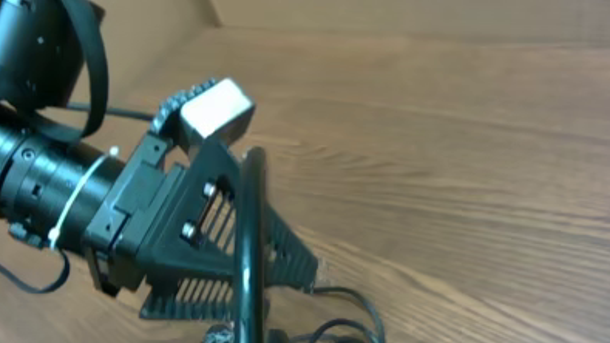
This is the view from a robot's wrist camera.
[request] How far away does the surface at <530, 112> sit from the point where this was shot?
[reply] ~0.574 metres
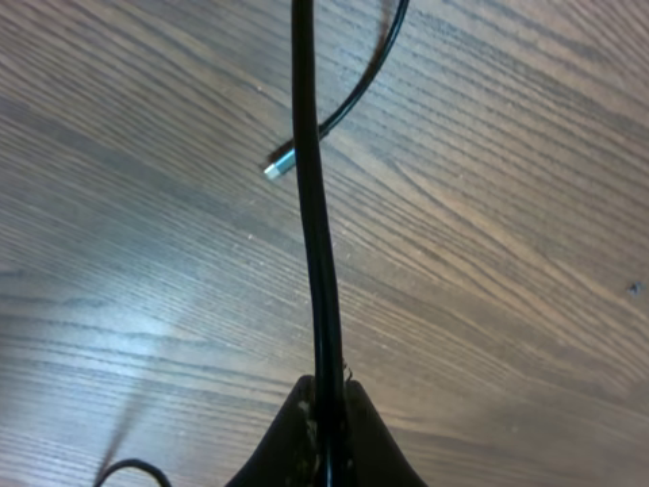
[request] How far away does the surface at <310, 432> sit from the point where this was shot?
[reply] ~0.070 metres
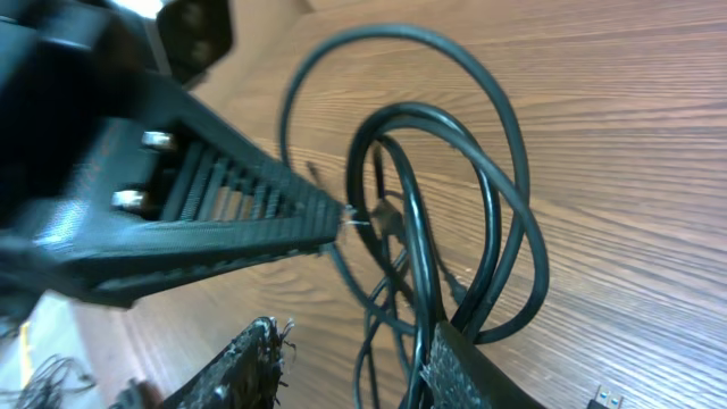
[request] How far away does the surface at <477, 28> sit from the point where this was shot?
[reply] ~0.505 metres
